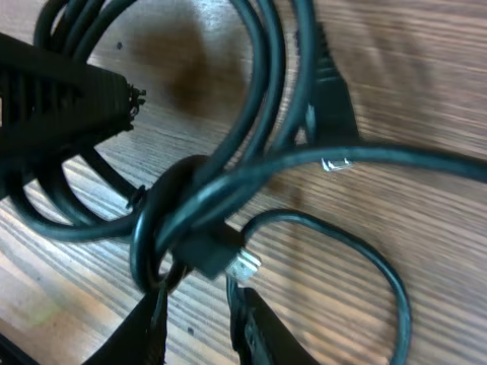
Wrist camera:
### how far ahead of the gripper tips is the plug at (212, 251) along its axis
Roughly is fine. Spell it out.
two centimetres

